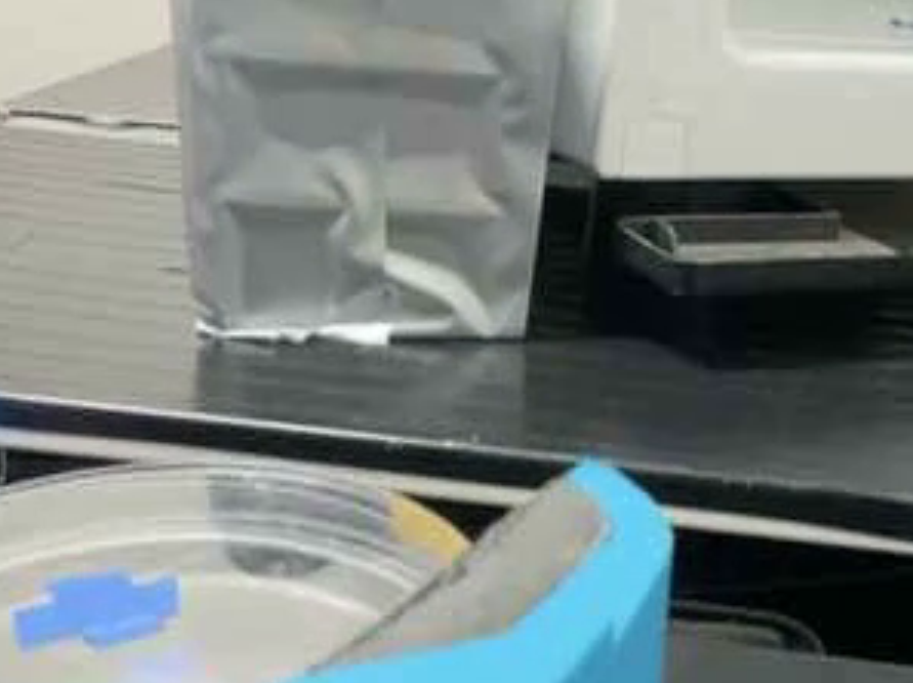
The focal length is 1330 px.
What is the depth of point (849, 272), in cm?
35.2
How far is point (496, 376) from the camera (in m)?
0.336
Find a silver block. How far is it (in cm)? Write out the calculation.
Position in the image: (361, 127)
Opposite edges: (178, 84), (555, 103)
Apparent size = √((555 - 178)² + (103 - 84)²) = 377 px
True size ≈ 9.2 cm
Depth = focal length × true size / apparent size = 1330 × 9.2 / 377 = 32.5 cm
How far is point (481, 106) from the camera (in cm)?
33.6
